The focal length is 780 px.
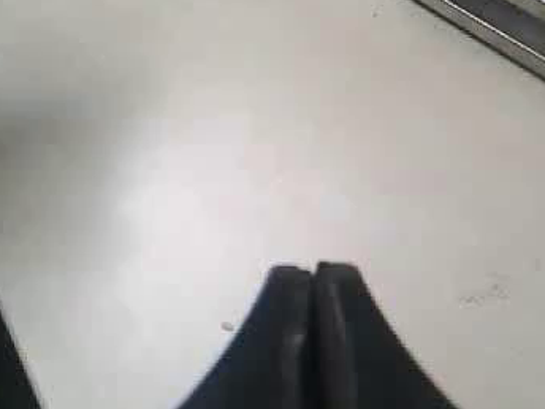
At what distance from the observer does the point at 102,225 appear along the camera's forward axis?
14.61 inches

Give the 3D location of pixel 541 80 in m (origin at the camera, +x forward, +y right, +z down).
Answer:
(0.398, 0.140, -0.065)

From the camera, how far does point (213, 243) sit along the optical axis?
353mm

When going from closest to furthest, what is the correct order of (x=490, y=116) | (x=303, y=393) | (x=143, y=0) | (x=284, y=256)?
(x=303, y=393)
(x=284, y=256)
(x=490, y=116)
(x=143, y=0)

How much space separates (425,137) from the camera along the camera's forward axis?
38.0cm

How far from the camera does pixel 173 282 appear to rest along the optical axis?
340 mm

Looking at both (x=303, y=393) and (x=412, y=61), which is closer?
(x=303, y=393)

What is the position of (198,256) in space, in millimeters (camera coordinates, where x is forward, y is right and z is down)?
(349, -32, 22)

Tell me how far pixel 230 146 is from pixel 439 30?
144 millimetres

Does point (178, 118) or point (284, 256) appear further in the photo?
point (178, 118)

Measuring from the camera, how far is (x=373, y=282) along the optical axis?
0.324 metres

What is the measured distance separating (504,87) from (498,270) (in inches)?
4.78

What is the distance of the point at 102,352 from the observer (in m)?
0.322

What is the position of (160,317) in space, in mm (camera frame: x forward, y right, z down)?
(329, -45, 45)

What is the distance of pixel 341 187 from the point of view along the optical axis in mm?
365

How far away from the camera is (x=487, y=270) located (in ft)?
1.047

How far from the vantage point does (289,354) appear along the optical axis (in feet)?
0.300

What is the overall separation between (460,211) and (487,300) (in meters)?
0.049

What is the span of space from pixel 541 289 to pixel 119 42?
0.294m

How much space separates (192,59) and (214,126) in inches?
2.59

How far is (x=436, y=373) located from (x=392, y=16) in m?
0.239

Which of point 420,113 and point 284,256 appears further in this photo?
point 420,113

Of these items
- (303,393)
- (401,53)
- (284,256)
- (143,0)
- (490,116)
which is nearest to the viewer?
(303,393)
